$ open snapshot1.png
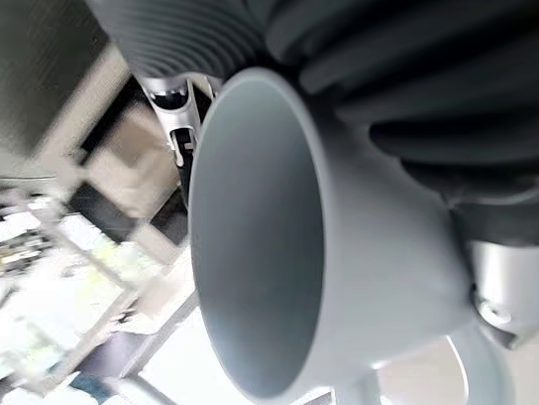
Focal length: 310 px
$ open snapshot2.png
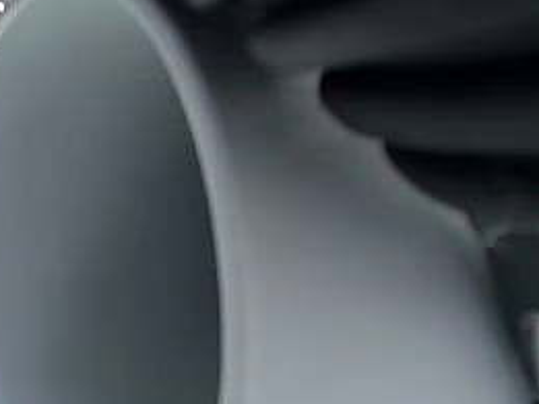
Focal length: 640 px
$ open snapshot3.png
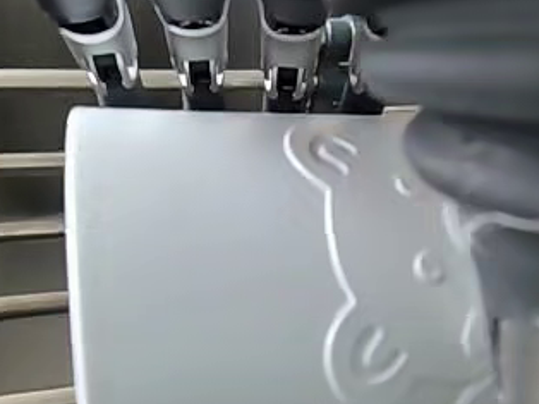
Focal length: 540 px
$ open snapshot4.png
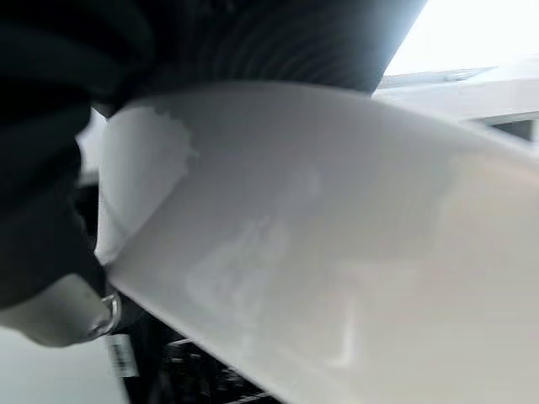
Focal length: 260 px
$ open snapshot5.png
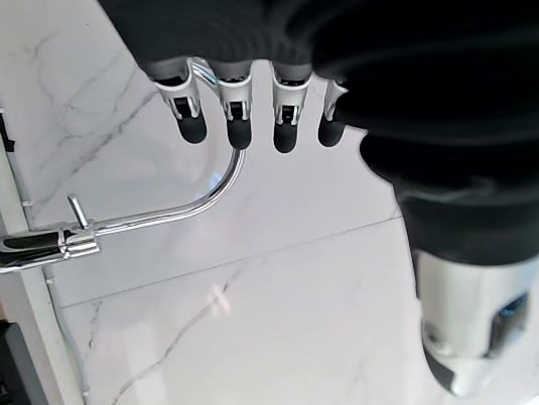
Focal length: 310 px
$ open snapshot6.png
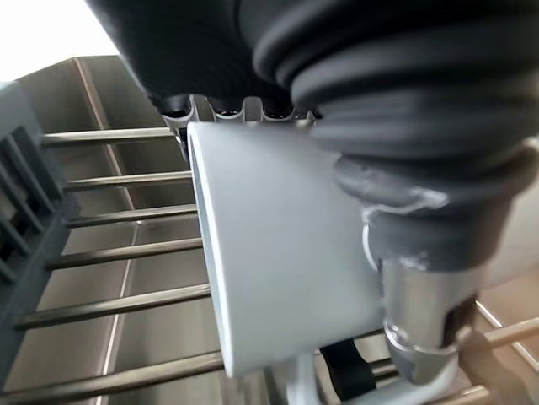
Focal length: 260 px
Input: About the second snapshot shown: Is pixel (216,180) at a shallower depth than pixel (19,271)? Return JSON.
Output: {"result": true}
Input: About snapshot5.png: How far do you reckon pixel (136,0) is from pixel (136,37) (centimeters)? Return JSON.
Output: {"result_cm": 1.3}
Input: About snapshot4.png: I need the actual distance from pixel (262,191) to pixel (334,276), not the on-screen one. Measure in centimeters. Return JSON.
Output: {"result_cm": 2.7}
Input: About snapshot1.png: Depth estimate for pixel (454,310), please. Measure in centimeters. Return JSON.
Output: {"result_cm": 7.8}
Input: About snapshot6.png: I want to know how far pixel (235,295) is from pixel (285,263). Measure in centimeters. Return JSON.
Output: {"result_cm": 1.6}
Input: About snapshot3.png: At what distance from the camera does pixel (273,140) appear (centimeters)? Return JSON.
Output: {"result_cm": 9.6}
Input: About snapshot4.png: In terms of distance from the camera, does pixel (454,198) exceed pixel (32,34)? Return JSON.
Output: {"result": true}
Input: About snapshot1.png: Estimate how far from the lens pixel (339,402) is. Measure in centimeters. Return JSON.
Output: {"result_cm": 8.3}
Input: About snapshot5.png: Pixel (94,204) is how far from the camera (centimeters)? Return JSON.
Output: {"result_cm": 50.0}
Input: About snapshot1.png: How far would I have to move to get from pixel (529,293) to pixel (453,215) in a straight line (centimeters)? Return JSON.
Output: {"result_cm": 2.6}
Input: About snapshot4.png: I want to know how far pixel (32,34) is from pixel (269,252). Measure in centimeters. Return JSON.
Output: {"result_cm": 5.7}
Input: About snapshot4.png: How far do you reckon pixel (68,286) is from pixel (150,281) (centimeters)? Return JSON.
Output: {"result_cm": 1.8}
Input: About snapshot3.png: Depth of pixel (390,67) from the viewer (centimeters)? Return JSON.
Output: {"result_cm": 6.4}
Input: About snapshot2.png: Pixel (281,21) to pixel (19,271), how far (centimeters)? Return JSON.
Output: {"result_cm": 7.6}
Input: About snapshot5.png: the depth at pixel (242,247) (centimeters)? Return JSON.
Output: {"result_cm": 60.4}
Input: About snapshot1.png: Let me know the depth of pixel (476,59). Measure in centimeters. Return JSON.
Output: {"result_cm": 4.5}
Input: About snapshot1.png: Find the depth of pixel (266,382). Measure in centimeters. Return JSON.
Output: {"result_cm": 8.8}
